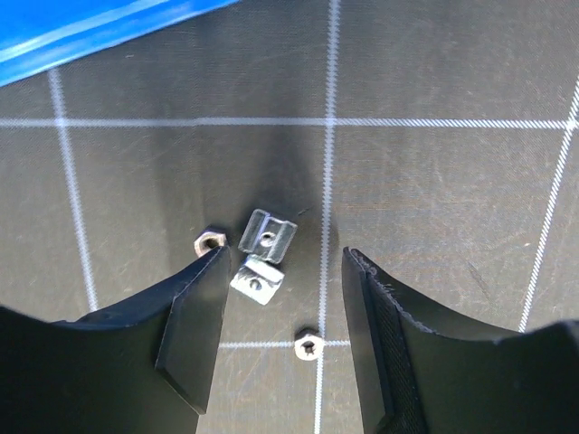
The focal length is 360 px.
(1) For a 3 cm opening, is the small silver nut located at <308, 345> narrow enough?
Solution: yes
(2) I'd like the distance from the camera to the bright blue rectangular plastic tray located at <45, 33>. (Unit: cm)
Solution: About 12.5 cm.
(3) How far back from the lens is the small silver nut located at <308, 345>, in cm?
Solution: Its depth is about 17.8 cm.
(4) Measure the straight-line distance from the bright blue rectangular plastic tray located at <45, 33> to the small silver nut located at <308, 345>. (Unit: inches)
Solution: It comes to 6.7 in.
